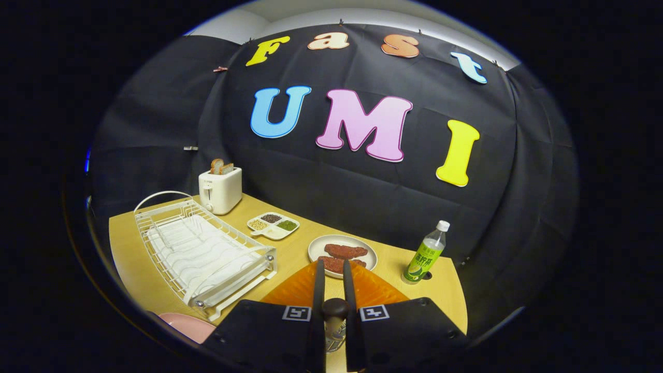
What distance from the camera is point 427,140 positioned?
1.800 feet

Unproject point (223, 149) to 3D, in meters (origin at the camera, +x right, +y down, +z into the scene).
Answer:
(-0.629, -0.278, 0.767)

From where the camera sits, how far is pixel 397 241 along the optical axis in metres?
0.657

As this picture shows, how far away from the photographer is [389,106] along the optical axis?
1.796 feet

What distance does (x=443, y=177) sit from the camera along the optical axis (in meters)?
0.565

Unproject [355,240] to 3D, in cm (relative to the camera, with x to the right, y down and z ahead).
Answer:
(6.1, 17.0, 51.8)

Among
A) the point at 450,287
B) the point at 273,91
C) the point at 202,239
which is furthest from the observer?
the point at 273,91

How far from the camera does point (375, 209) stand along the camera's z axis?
64.9 cm

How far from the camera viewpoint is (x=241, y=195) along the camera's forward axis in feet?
2.244

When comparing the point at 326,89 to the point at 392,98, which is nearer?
the point at 392,98

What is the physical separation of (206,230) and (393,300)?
0.561 metres

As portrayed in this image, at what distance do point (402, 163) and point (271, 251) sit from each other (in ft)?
1.770

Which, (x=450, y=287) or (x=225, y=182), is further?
(x=225, y=182)

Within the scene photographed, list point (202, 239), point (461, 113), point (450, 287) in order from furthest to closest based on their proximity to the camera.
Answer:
point (461, 113) > point (202, 239) > point (450, 287)

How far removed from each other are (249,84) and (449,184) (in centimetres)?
113.0

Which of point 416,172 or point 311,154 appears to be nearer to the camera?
point 416,172

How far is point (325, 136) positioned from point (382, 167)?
0.853ft

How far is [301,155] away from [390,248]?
0.534 m

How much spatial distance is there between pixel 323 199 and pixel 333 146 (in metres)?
0.248

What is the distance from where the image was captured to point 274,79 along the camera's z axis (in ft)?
2.012

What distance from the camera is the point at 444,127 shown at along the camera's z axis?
1.700 ft

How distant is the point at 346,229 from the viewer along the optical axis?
69.5cm

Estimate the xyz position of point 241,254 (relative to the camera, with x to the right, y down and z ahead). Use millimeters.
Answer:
(-249, 184, 367)
